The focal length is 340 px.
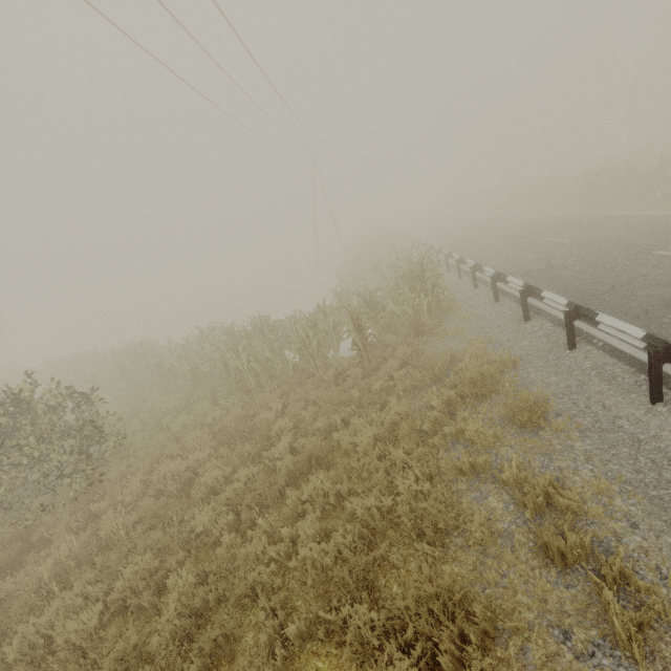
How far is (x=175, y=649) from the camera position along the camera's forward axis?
3.74m

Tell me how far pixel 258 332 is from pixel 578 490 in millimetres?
10007

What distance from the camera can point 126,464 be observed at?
8.53m

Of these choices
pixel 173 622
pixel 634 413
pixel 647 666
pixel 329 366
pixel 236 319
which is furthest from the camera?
pixel 236 319

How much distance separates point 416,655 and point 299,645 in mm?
1361

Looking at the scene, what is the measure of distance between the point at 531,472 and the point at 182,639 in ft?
16.0

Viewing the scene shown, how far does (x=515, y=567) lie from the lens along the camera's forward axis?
3.58 meters

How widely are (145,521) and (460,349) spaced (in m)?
7.52

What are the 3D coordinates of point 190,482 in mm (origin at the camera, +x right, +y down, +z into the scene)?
(-3092, 3137, 7145)

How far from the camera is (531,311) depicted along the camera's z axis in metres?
9.05

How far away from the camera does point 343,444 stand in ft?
20.1

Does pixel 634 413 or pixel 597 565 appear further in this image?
pixel 634 413

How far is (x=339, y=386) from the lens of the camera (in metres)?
8.50

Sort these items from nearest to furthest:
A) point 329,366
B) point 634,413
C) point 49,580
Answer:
point 634,413
point 49,580
point 329,366

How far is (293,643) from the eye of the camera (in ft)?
12.3

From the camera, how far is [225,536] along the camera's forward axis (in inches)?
202

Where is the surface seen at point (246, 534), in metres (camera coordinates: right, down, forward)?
(-1.44, 3.23, 5.46)

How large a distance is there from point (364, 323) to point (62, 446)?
7.30 metres

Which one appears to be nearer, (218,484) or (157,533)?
(157,533)

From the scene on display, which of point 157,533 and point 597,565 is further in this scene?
point 157,533

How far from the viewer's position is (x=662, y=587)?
301cm
